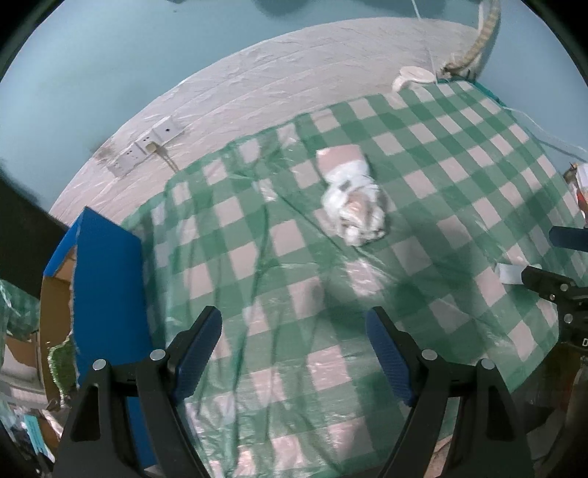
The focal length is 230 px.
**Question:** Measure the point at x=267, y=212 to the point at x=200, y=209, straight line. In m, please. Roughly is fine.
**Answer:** 0.09 metres

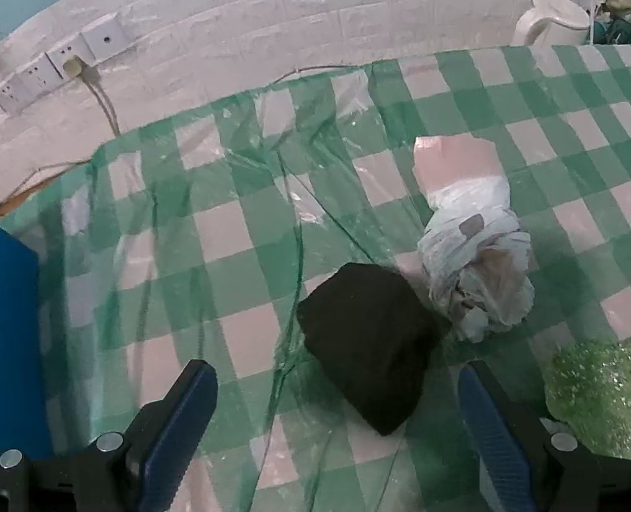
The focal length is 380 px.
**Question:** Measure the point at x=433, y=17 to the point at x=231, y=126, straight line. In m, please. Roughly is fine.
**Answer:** 0.64 metres

